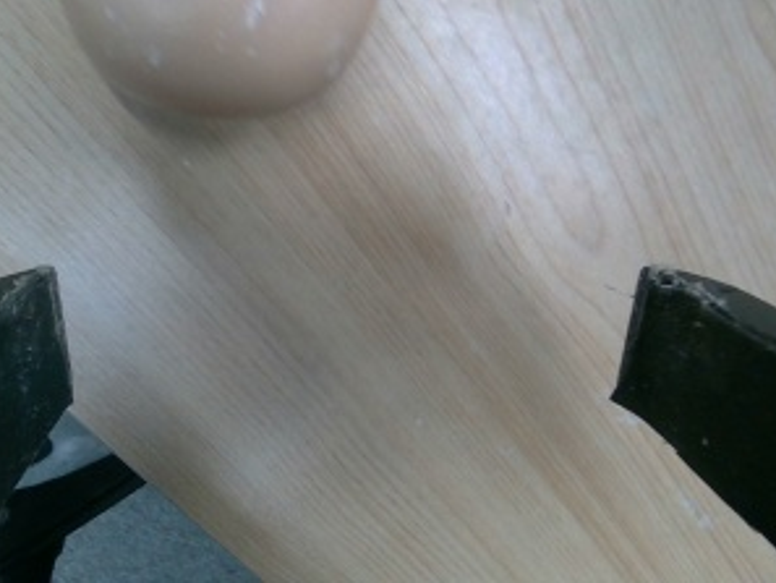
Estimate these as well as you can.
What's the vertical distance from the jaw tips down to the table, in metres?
0.020 m
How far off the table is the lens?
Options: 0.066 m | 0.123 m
0.123 m
